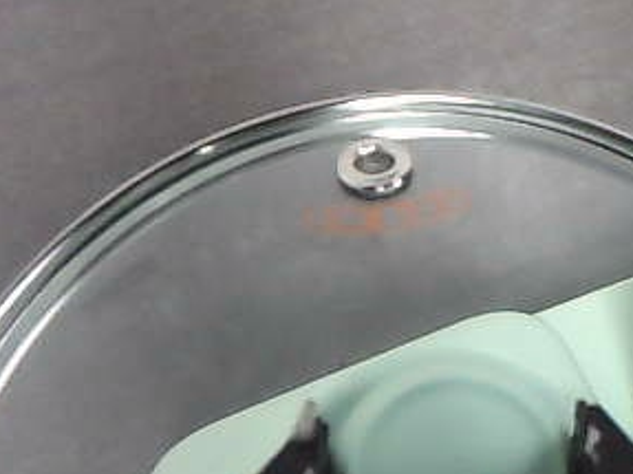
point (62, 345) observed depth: 17.0cm
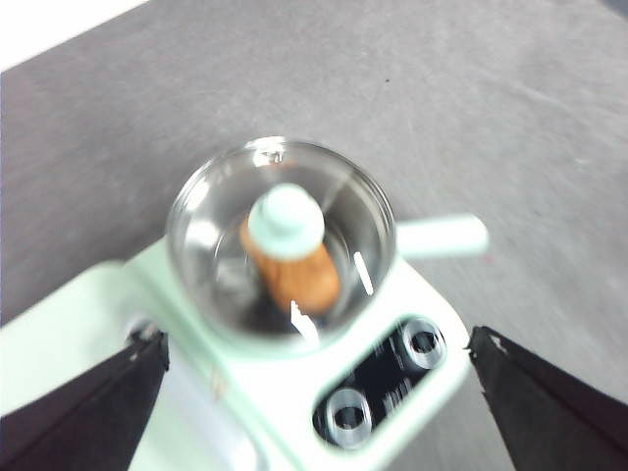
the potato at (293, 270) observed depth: 30.5cm
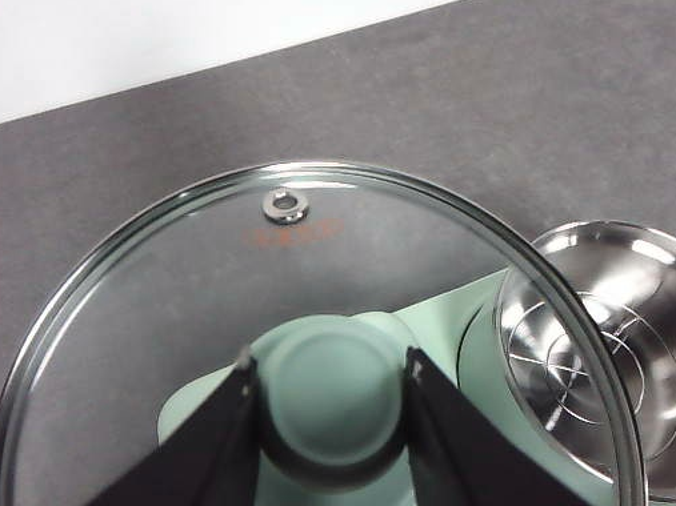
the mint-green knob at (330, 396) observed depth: 11.1cm
